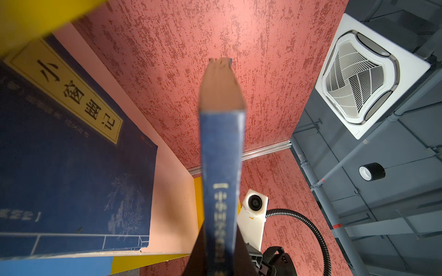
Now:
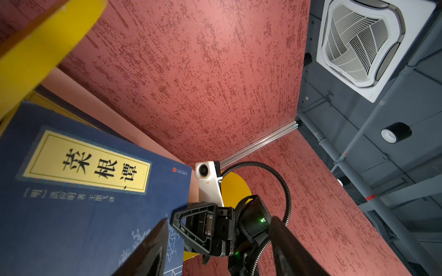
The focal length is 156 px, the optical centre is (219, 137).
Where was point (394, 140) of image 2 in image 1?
[369, 178]
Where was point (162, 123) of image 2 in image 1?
[160, 111]
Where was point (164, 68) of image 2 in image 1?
[178, 54]
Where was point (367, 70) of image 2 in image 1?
[359, 109]
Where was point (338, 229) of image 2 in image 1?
[311, 255]
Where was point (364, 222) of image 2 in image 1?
[336, 252]
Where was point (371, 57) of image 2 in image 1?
[365, 97]
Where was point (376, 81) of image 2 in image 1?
[364, 120]
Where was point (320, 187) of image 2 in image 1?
[302, 210]
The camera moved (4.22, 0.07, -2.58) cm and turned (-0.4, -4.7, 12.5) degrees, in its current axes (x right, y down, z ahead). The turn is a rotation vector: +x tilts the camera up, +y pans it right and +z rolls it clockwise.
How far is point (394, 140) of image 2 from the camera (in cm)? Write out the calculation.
Match in image 1: (369, 178)
Lens distortion: small
Corrected for the turn = (369, 178) rotated by (0.4, 4.7, -12.5) degrees = (401, 143)
Shift in x = 401 − 394 = 7 px, too small to triangulate
Depth ≈ 161.4 cm
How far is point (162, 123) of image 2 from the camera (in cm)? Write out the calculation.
Match in image 1: (160, 111)
Lens distortion: small
Corrected for the turn = (160, 111) rotated by (0.4, 4.7, -12.5) degrees = (170, 122)
Shift in x = 170 − 162 = 8 px, too small to triangulate
Depth ≈ 60.6 cm
